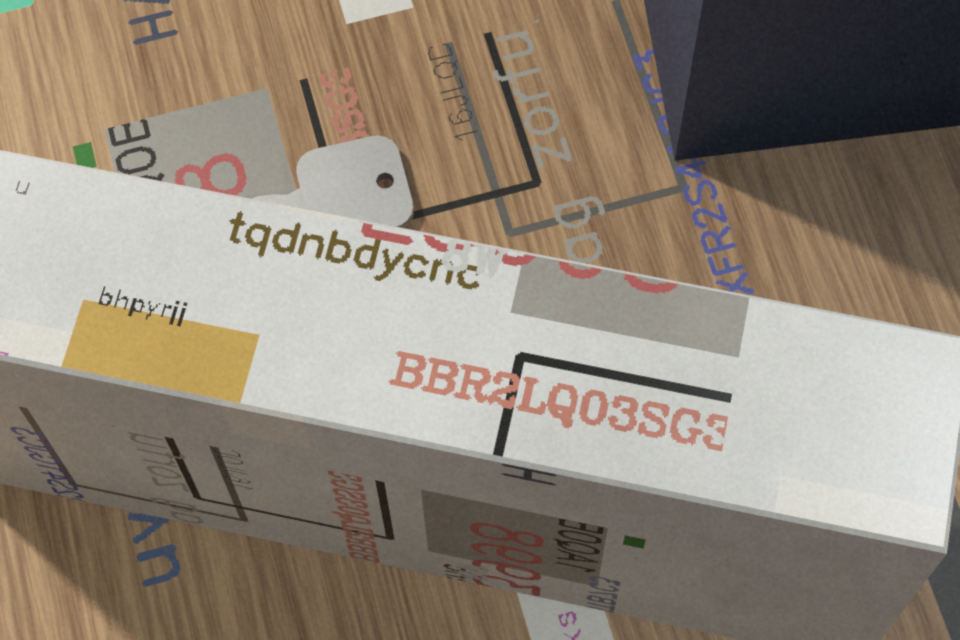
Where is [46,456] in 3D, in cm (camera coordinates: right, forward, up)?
(-8.5, 37.8, -2.7)

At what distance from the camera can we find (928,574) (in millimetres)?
326

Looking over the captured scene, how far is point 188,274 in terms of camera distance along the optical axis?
33.4cm

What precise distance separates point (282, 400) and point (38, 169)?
6.3cm

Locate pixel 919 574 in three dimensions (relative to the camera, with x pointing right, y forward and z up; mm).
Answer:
(75, 327, -43)

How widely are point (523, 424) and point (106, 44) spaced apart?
0.579 feet

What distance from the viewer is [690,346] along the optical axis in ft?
1.076

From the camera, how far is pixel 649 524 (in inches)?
13.16

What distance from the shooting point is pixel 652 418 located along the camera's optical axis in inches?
12.71

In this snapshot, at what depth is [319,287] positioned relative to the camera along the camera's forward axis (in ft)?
1.092

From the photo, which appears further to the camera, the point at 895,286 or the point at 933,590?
the point at 895,286

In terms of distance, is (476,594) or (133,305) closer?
(133,305)

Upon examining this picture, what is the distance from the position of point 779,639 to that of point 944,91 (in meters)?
0.127

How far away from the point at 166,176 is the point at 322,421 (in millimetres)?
129

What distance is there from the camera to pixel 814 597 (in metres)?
0.353

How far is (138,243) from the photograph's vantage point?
0.337 meters

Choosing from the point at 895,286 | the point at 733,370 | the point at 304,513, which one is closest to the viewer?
the point at 733,370

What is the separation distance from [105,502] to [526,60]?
0.457 feet

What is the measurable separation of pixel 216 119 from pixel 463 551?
125 millimetres

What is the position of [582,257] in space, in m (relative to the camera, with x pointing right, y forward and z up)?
(0.023, 0.425, 0.014)

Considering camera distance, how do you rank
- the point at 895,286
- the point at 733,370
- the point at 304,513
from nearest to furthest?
the point at 733,370 < the point at 304,513 < the point at 895,286

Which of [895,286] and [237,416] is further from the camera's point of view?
[895,286]

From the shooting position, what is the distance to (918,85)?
41.7 centimetres
